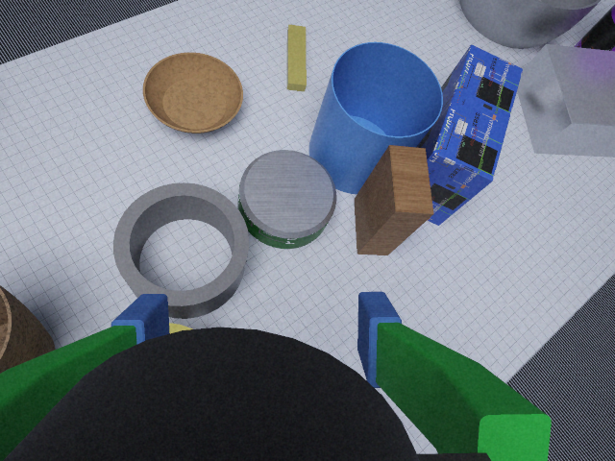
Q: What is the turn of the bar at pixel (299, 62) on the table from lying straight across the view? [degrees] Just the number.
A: 89
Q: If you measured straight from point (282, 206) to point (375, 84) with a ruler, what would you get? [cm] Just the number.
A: 15
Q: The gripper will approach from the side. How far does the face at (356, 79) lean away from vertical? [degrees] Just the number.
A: 1
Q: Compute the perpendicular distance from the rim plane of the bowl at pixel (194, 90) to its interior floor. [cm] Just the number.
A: 2
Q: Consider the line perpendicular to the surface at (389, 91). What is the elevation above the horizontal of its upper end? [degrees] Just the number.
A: 1
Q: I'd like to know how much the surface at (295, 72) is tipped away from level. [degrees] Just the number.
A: 0
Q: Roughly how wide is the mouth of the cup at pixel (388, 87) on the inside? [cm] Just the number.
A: 9
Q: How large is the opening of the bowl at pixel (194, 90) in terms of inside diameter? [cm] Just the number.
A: 9
